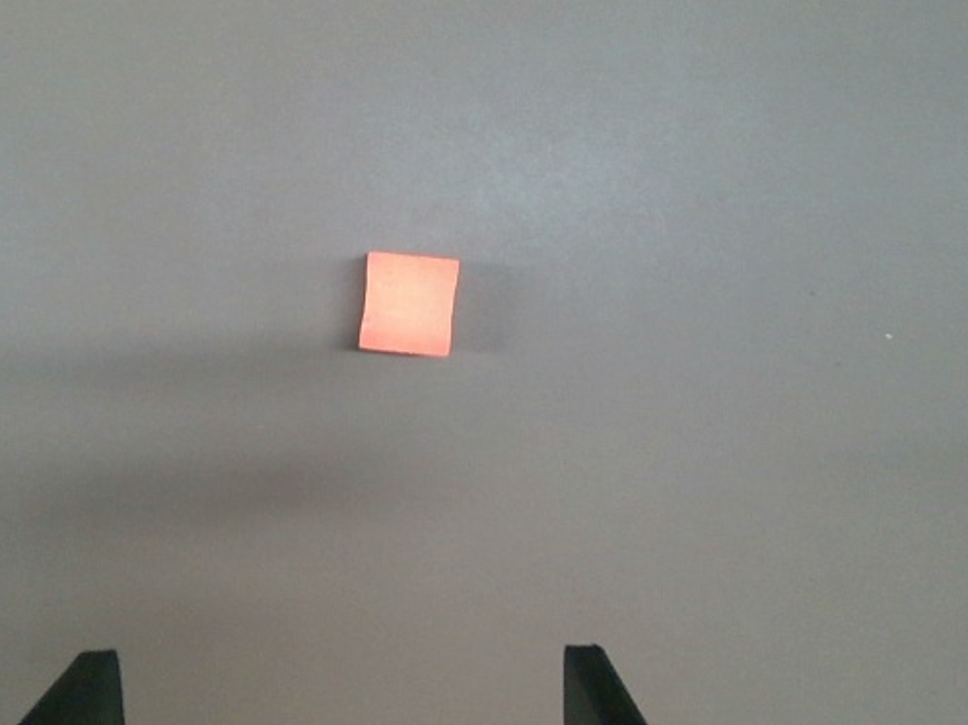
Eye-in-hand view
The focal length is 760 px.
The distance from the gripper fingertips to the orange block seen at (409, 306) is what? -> Approx. 348 millimeters.
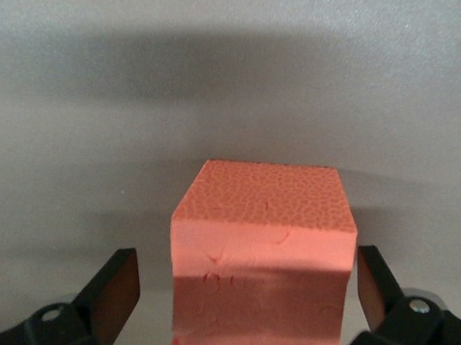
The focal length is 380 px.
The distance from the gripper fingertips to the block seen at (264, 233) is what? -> Approx. 51 millimeters.
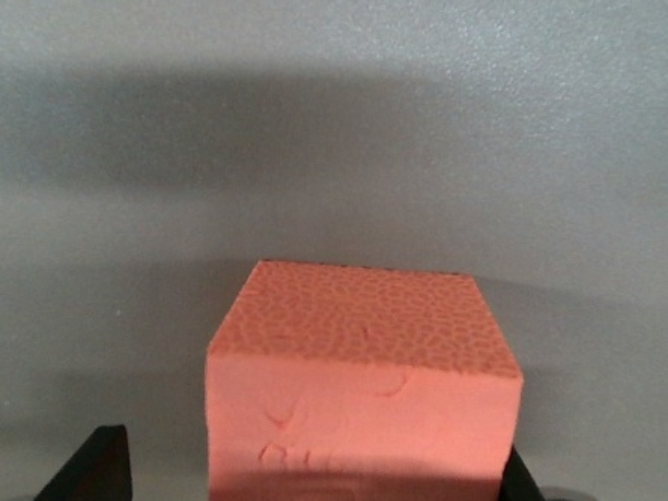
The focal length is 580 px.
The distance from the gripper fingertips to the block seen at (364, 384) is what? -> Approx. 62 millimeters.
